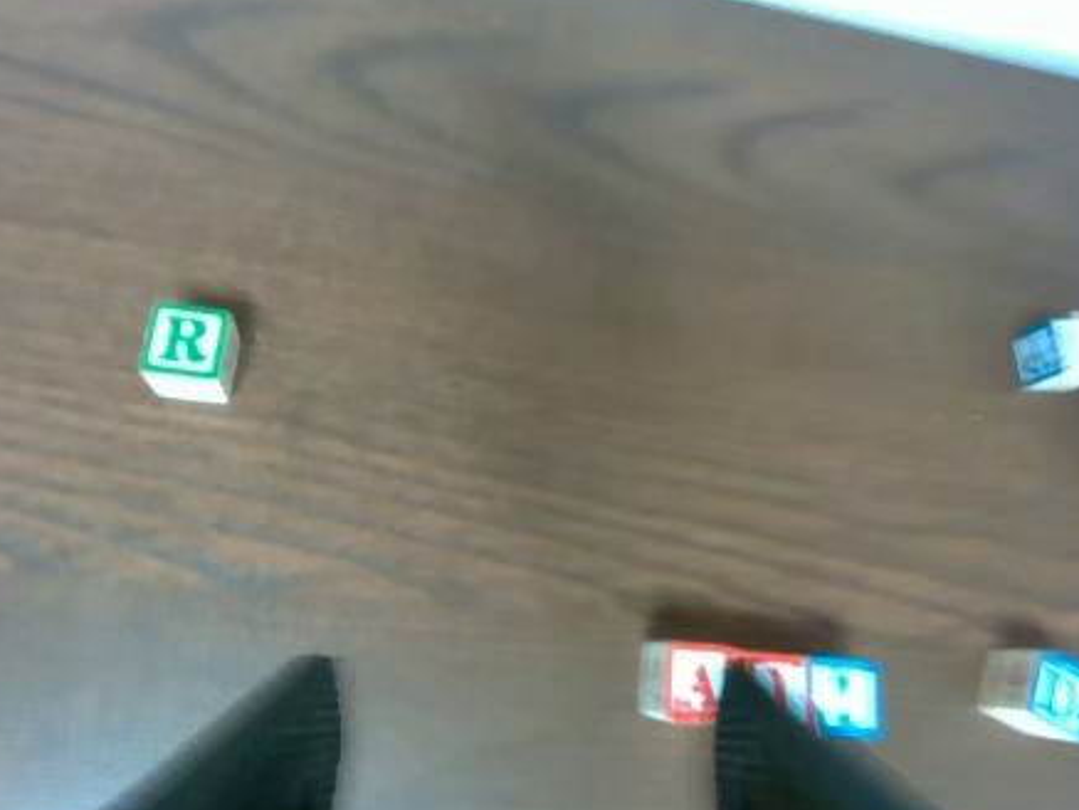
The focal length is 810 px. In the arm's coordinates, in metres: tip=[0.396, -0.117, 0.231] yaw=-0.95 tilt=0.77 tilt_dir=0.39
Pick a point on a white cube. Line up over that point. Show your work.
White cube: at (1070, 351)
Spot straight below the gripper: (385, 669)
Gap right in the picture ≈ 0.326 m
Gap up in the picture ≈ 0.152 m
Picture right, in the arm's axes = (cos(yaw), sin(yaw)) = (cos(-0.95), sin(-0.95)) = (0.582, -0.813)
Picture up, in the arm's axes = (-sin(yaw), cos(yaw)) = (0.813, 0.582)
Move = gap right × picture right + gap up × picture up = 0.326 × (0.582, -0.813) + 0.152 × (0.813, 0.582) = (0.313, -0.177) m
New position = tip + move = (0.396, -0.117) + (0.313, -0.177) = (0.709, -0.294) m
Distance to move = √(0.313² + (-0.177)²) = 0.360 m
Lined up before moving (within 0.02 m)? 0.360 ≥ 0.02, so no
